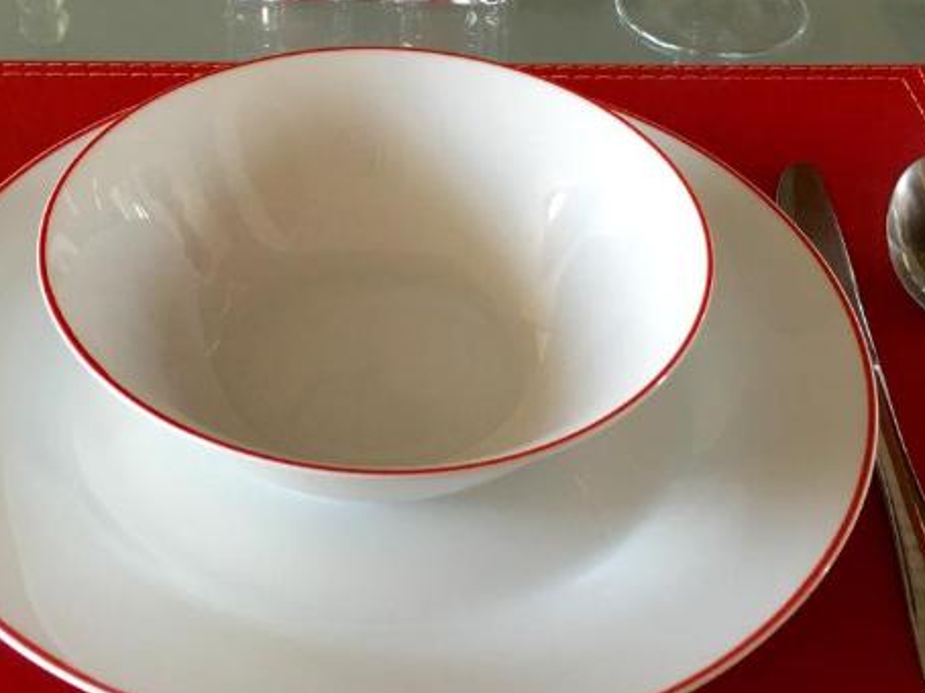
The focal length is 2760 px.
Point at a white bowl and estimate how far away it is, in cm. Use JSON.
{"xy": [373, 268], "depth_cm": 81.0}
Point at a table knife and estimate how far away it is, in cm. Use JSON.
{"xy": [901, 488], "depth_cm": 75.0}
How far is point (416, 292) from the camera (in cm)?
80.4
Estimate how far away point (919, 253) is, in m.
0.833
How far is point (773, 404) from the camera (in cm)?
74.7
